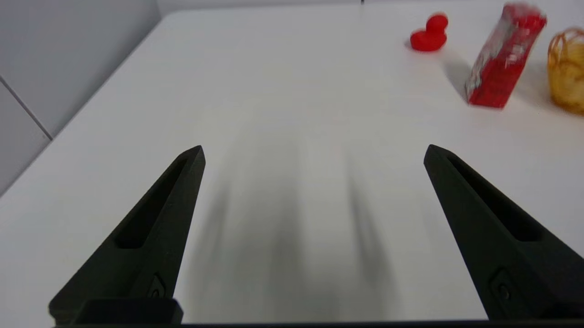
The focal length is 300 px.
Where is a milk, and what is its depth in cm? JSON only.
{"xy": [502, 57], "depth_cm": 26.7}
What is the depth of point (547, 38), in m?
0.418
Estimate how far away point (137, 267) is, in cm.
6.8
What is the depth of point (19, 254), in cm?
20.6
